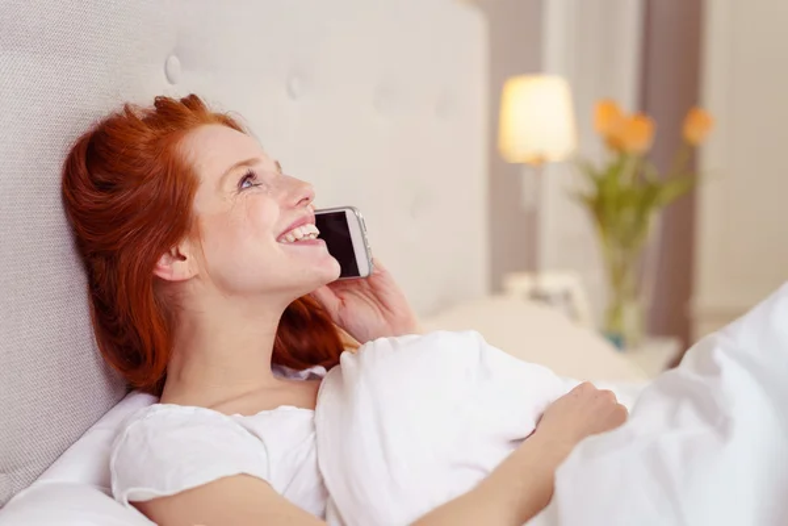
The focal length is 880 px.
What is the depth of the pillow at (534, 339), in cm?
149.0
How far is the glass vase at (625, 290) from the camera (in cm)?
265.2
